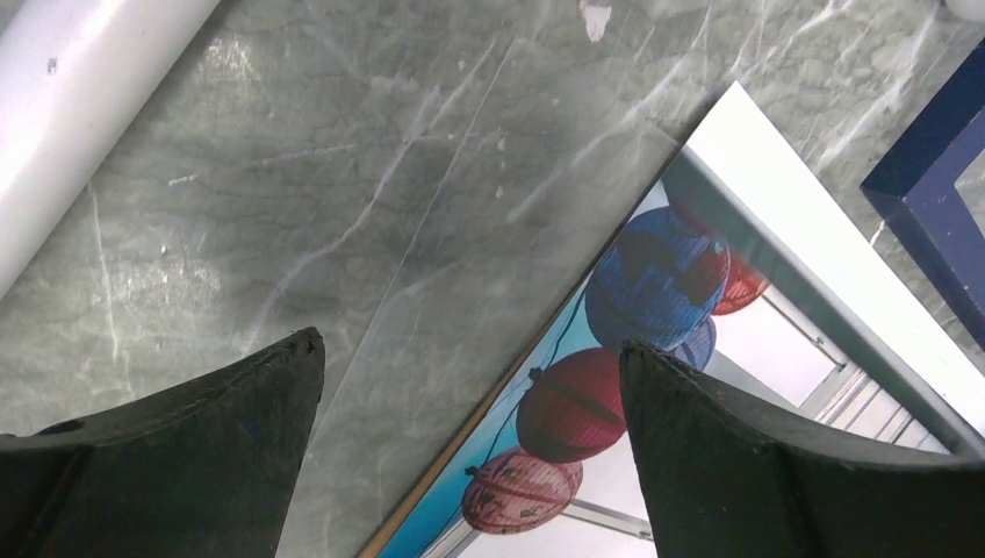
[request] How far ahead along the tool axis is the blue moulding at (907, 186) from the TCP? Reply in plain English.
[reply] In the gripper's forward direction, the gap from the tips to the blue moulding at (907, 186) measures 8.4 centimetres.
[request] left/right distance from the fingertips to the blue moulding at (907, 186)
Reply in plain English.
[reply] The off-center distance of the blue moulding at (907, 186) from the gripper centerline is 18.1 centimetres right.
